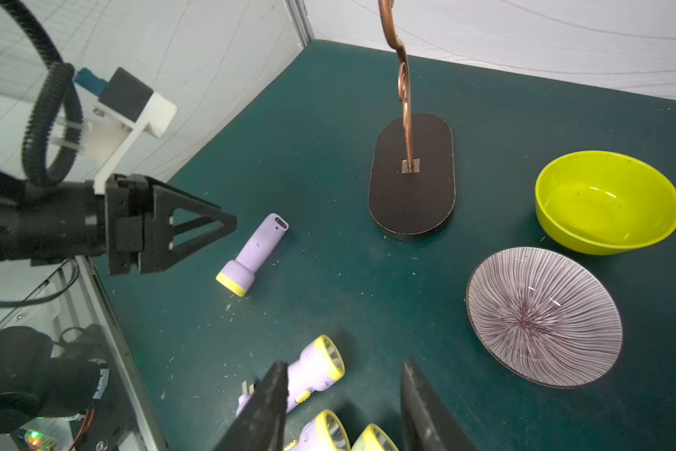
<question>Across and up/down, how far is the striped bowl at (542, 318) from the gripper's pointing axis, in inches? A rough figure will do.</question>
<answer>Move the gripper 8 in right and 4 in down.</answer>
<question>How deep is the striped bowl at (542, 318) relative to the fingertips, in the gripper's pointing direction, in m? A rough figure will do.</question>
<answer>The striped bowl at (542, 318): 0.14 m.</answer>
